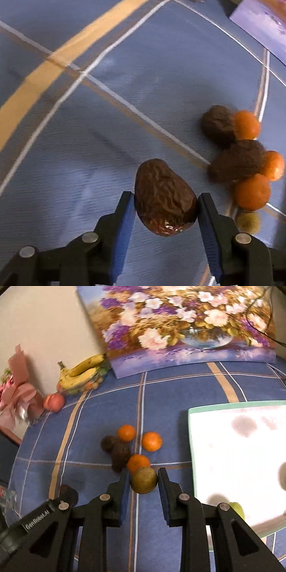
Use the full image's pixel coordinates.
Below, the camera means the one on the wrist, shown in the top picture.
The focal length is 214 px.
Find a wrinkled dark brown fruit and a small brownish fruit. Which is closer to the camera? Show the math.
Wrinkled dark brown fruit: pixel (163, 201), depth ≈ 10.6 cm
Small brownish fruit: pixel (247, 221), depth ≈ 18.7 cm
Depths: 10.6 < 18.7
Closer: wrinkled dark brown fruit
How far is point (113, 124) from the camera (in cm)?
18.9
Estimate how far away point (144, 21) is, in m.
0.254
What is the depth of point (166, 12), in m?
0.279
